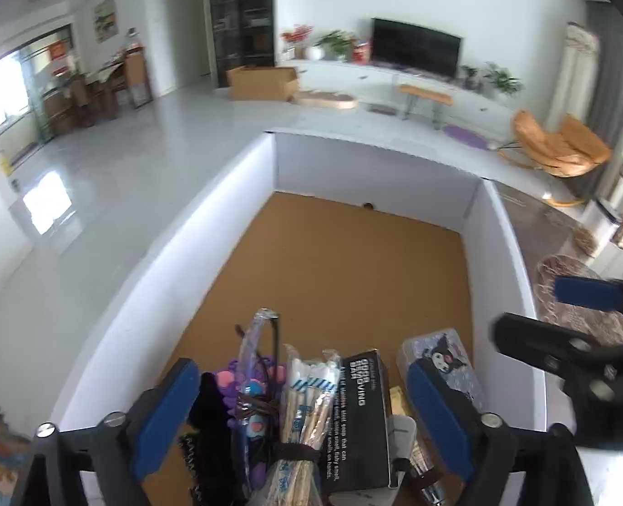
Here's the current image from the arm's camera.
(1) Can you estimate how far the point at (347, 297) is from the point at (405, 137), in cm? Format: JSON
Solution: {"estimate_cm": 231.7}
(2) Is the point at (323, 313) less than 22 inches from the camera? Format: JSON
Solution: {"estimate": true}
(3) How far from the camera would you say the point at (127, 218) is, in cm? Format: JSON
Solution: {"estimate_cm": 152.3}
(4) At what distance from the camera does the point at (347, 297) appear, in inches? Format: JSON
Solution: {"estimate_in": 11.9}
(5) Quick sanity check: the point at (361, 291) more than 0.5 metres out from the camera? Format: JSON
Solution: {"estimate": false}
